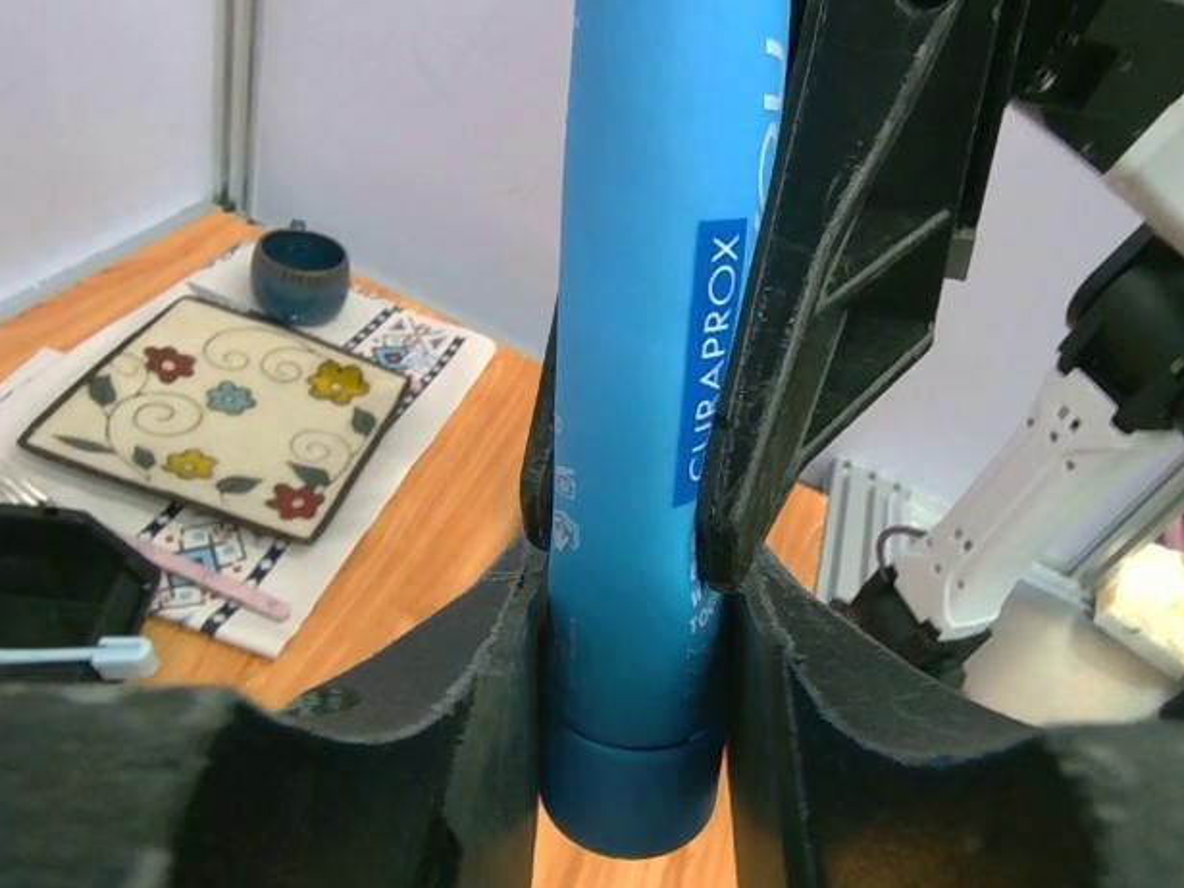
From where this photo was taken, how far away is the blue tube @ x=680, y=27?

Roughly 8.4 cm

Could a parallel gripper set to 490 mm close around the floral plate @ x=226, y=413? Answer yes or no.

Yes

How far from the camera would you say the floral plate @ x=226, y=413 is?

Roughly 65.3 cm

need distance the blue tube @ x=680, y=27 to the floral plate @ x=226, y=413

Roughly 66.0 cm

